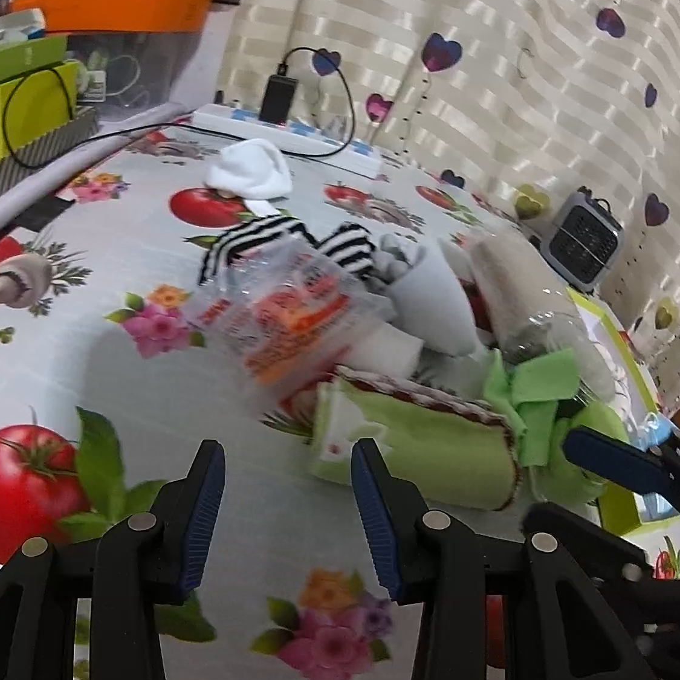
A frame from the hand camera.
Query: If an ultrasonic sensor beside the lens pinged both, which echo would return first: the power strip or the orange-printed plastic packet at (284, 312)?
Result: the orange-printed plastic packet
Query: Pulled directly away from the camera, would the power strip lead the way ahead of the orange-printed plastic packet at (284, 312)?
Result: yes
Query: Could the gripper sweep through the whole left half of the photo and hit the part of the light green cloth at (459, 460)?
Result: no
